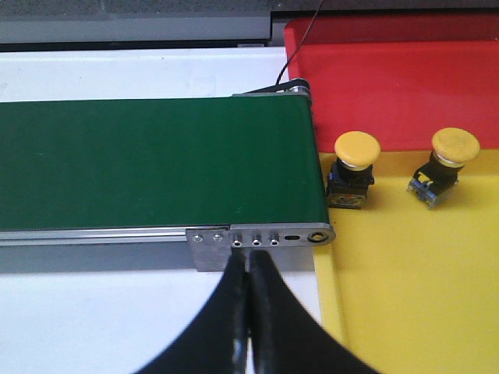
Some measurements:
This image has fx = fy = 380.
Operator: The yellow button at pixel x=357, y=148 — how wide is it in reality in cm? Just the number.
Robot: 3.7
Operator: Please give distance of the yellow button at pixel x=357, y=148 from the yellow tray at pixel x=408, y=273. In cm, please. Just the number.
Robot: 11.7
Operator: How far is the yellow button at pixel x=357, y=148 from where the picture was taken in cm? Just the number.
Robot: 32.4
